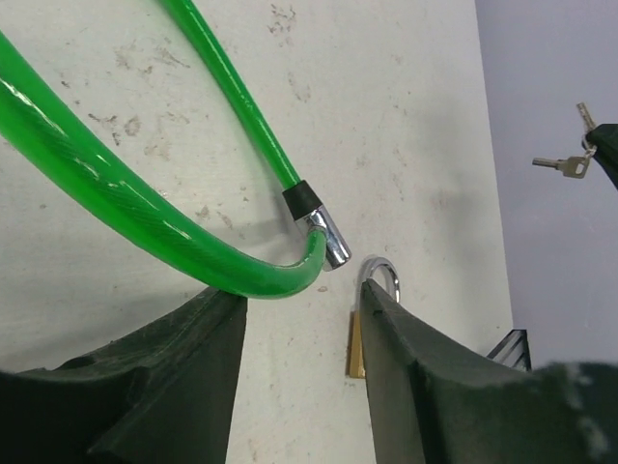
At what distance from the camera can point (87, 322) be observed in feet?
0.578

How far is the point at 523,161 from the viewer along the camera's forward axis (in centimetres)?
71.8

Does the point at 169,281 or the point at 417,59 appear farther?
the point at 417,59

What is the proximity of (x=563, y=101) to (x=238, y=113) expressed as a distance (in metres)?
0.644

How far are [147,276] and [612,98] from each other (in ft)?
2.431

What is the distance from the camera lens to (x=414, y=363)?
73mm

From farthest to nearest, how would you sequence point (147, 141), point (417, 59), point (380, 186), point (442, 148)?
point (442, 148), point (417, 59), point (380, 186), point (147, 141)

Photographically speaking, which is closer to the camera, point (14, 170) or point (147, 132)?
point (14, 170)

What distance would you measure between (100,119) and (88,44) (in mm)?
33

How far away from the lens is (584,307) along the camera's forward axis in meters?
0.673

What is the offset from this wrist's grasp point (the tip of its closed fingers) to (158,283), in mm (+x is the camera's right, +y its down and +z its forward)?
(-70, 6, 54)

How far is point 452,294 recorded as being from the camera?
0.496 meters

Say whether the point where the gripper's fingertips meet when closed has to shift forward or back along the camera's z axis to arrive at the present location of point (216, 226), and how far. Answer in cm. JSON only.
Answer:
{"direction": "forward", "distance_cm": 8.6}

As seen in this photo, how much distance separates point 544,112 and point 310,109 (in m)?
0.562

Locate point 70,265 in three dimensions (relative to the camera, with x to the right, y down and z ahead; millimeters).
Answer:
(-99, 14, 174)

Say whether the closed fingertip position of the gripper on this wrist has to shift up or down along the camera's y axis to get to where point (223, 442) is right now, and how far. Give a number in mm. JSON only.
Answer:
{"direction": "down", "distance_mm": 39}

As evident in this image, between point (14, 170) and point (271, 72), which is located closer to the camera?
point (14, 170)

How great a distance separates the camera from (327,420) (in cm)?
29.3

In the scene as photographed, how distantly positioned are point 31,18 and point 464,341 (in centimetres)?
51.3

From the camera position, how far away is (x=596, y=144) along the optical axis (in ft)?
1.067

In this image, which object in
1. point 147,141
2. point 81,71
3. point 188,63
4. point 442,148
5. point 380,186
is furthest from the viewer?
point 442,148

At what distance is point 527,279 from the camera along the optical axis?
0.723 metres

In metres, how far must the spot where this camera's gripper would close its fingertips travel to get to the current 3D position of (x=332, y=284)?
0.166

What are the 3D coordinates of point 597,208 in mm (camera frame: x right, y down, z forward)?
(462, -38, 658)

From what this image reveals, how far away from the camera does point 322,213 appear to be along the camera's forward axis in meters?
0.267

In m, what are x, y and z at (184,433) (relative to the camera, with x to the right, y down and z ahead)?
(-0.024, 0.040, 0.081)

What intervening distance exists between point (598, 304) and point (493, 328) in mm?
203
